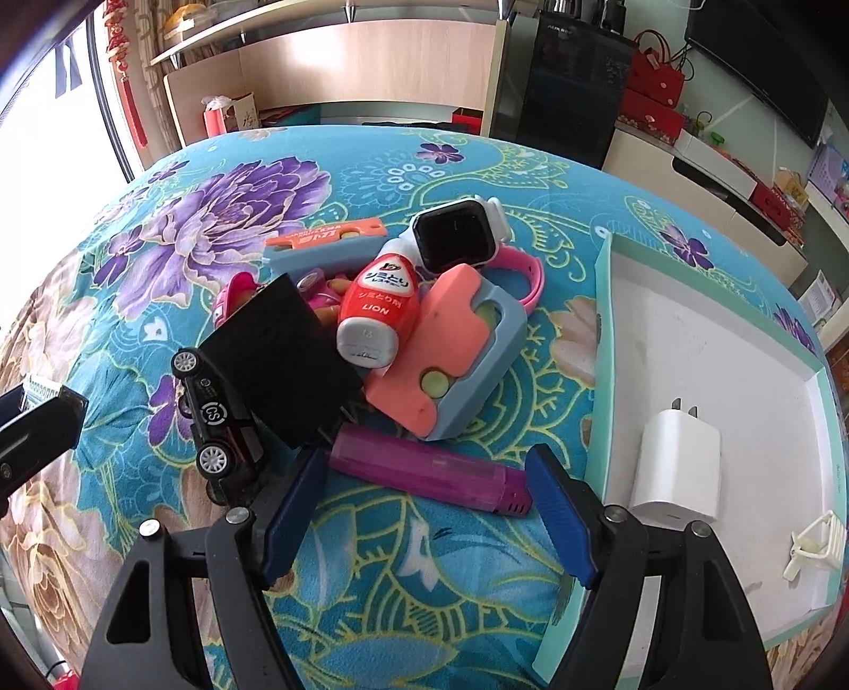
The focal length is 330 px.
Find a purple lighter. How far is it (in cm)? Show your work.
Location: (425, 470)
Opposite edges: (426, 497), (438, 447)
Apparent size = sqrt((438 - 426)**2 + (497 - 447)**2) = 51 px
Physical size ~ 1.9 cm
Distance = focal length * physical size / apparent size = 330 * 1.9 / 51 = 12.3 cm
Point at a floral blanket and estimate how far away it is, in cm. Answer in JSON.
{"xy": [399, 590], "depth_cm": 9.5}
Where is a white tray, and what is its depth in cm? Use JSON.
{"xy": [676, 336], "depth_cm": 15.9}
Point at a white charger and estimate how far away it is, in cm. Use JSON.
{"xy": [676, 485], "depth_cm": 8.9}
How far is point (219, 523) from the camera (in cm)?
6.7
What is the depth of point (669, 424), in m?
0.104
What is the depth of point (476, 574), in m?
0.099
